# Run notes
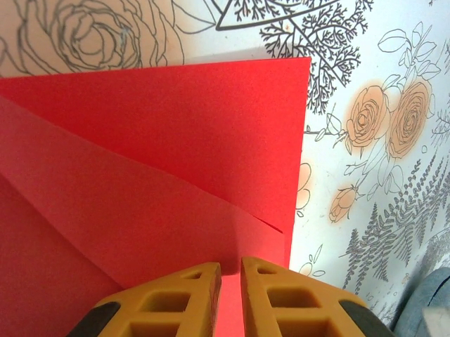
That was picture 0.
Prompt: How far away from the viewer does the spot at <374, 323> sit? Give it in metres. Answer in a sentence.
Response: I'd say 0.054 m.

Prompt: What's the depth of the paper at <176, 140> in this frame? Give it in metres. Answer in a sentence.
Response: It's about 0.067 m away.

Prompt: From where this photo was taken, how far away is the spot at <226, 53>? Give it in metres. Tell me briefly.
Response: Maybe 0.069 m.

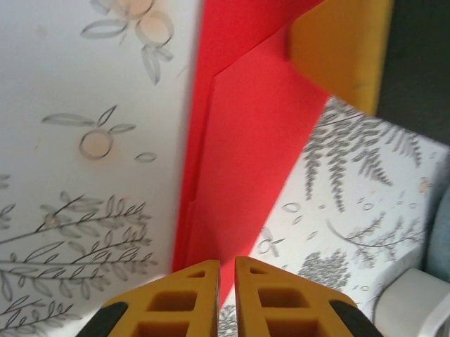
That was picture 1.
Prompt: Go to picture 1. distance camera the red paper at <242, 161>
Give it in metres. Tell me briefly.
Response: About 0.103 m.

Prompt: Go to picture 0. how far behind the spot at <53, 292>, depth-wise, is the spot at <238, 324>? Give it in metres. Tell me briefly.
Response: About 0.042 m.

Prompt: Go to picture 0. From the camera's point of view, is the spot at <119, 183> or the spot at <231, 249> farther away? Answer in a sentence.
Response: The spot at <231, 249> is further.

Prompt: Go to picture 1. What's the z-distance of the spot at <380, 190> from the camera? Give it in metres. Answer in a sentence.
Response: It's 0.156 m away.

